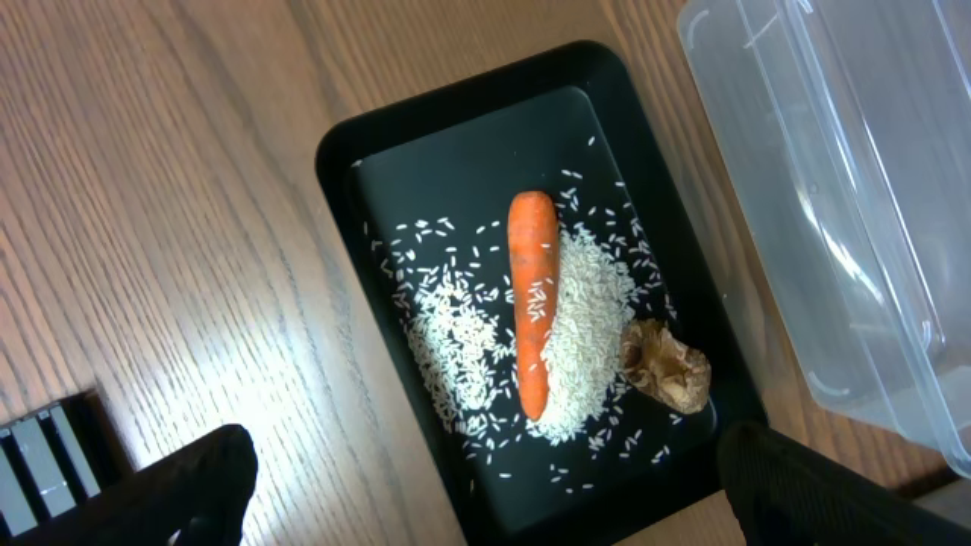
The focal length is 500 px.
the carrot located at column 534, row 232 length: 133 mm
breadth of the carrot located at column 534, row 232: 24 mm
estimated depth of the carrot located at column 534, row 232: 290 mm
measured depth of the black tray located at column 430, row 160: 308 mm
